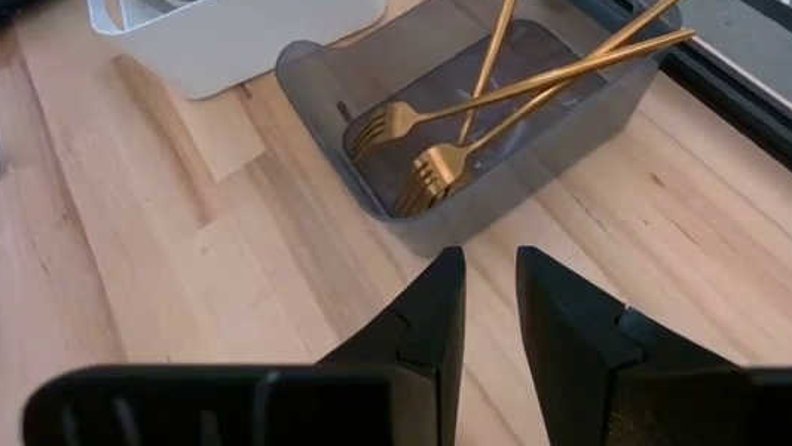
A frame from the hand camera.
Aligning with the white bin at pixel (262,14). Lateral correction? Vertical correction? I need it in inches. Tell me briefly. Shift 5.5 inches to the left and 1.9 inches up.
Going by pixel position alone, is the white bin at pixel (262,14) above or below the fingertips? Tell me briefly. In the shot, the white bin at pixel (262,14) is above the fingertips.
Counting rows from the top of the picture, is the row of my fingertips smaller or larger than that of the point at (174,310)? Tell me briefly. The row number is smaller for the fingertips.
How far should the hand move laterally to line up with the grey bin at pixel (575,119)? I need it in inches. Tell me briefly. That's 2.1 inches to the right.
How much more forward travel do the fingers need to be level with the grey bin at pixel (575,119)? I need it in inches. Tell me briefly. Close to 5.8 inches.
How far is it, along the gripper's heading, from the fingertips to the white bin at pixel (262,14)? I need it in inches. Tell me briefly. 9.9 inches from the fingertips.
